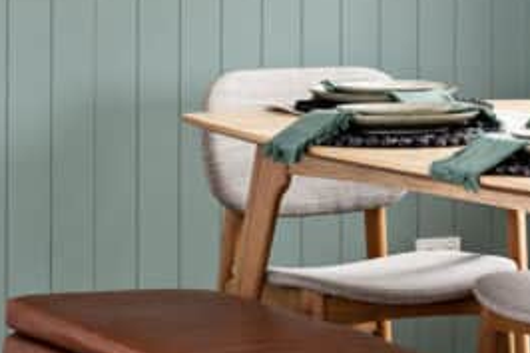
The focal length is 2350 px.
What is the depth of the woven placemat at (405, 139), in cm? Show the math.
Edges: (333, 139), (471, 136)
Actual span ≈ 23.7 cm
Span in pixels = √((471 − 333)² + (139 − 136)²) = 138 px
Depth = focal length × actual span ÷ span in pixels = 2350 × 23.7 ÷ 138 = 403.6 cm
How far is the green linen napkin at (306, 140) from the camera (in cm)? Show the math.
Edges: (266, 155), (346, 115)
Actual span ≈ 15.7 cm
Span in pixels = √((346 − 266)² + (155 − 115)²) = 89 px
Depth = focal length × actual span ÷ span in pixels = 2350 × 15.7 ÷ 89 = 414.6 cm
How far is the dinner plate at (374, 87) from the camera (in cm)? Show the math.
Edges: (315, 89), (450, 89)
Actual span ≈ 24.8 cm
Span in pixels = 450 − 315 = 135 px
Depth = focal length × actual span ÷ span in pixels = 2350 × 24.8 ÷ 135 = 431.7 cm
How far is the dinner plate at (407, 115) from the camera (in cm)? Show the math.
Edges: (348, 120), (482, 115)
Actual span ≈ 23.3 cm
Span in pixels = √((482 − 348)² + (120 − 115)²) = 134 px
Depth = focal length × actual span ÷ span in pixels = 2350 × 23.3 ÷ 134 = 408.6 cm
